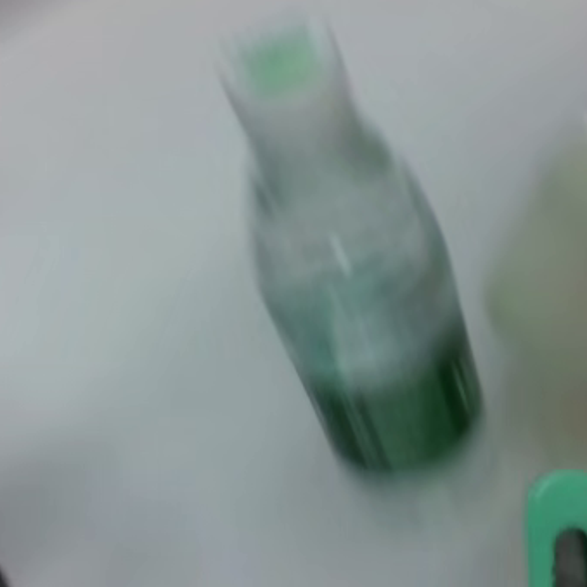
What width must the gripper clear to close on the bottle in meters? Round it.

0.06

